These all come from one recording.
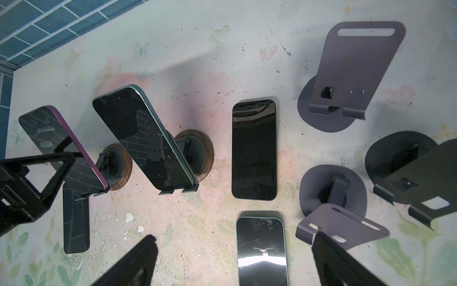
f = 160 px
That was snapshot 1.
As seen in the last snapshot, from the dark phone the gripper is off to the right.
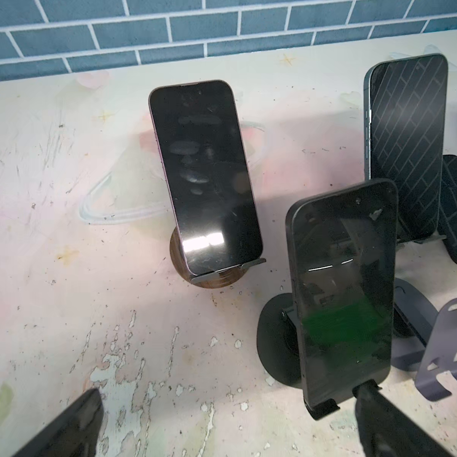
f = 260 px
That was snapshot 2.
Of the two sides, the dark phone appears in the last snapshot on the right.
